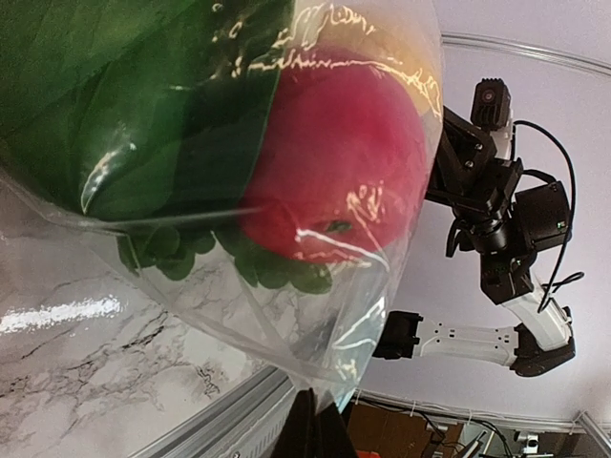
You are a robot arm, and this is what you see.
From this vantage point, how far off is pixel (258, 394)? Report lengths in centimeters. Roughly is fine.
Roughly 29 centimeters.
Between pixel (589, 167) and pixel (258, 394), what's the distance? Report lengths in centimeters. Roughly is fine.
The distance is about 93 centimeters.
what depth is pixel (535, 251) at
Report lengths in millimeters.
Pixel (535, 251) sits about 297 millimeters away.
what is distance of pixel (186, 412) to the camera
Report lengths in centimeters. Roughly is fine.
Somewhere near 18 centimeters.
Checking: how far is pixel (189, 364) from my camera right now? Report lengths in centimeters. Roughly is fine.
That's 19 centimeters.
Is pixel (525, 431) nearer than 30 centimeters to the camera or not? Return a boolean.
false
